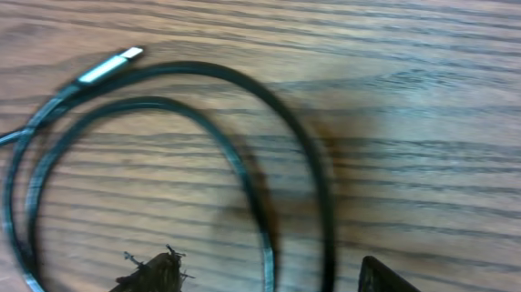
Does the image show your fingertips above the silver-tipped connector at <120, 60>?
no

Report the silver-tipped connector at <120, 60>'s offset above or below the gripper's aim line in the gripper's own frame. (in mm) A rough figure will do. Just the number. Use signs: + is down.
-58

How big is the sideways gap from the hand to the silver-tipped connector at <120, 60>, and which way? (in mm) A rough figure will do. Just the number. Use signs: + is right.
-69

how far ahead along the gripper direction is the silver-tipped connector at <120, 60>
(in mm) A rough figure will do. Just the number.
68

